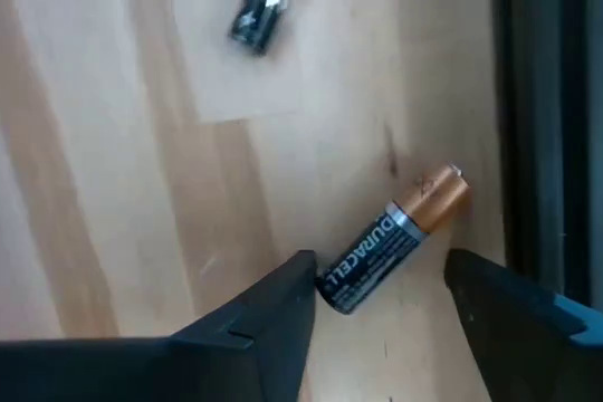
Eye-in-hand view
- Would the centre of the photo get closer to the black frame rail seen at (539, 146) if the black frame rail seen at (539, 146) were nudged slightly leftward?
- Yes.
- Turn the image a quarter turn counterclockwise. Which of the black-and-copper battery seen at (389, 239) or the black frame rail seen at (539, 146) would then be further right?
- The black-and-copper battery.
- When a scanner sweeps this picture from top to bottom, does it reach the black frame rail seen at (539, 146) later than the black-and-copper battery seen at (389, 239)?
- No.
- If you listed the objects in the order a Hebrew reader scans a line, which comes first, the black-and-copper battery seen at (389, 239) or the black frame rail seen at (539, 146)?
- The black frame rail.
